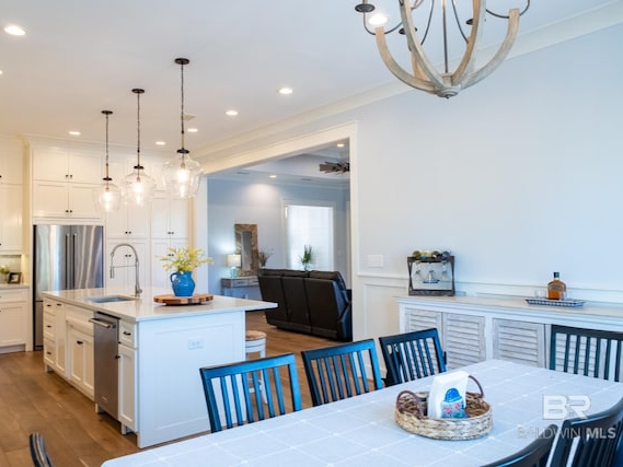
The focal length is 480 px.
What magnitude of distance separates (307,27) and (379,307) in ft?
8.62

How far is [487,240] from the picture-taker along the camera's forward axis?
3.84m

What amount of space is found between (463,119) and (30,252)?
560 centimetres

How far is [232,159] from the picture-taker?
6702 mm

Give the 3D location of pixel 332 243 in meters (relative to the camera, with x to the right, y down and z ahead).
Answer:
(0.48, 0.23, 11.08)

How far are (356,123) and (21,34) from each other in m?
2.94

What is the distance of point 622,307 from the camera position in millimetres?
3069

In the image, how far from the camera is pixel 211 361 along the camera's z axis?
3.39 meters

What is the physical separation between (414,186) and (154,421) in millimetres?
2868

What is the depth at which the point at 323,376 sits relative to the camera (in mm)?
1996

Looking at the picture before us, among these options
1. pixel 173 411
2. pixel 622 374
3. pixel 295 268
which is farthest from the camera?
pixel 295 268

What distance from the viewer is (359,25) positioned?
3326 mm

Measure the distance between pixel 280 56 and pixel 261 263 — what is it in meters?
6.49

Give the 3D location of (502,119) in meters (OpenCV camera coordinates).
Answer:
(1.49, -0.89, 3.76)

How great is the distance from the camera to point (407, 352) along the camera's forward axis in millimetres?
2279

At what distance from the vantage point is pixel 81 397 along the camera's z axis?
421 cm

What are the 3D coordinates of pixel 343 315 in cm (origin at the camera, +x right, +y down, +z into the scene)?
(42, 110, 641)

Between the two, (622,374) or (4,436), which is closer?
(622,374)

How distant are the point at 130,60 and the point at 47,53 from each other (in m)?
0.61

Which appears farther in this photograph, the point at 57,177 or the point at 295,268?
the point at 295,268

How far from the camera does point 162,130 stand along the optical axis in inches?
243

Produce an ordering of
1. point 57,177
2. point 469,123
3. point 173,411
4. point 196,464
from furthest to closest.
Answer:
1. point 57,177
2. point 469,123
3. point 173,411
4. point 196,464

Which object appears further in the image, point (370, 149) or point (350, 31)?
point (370, 149)
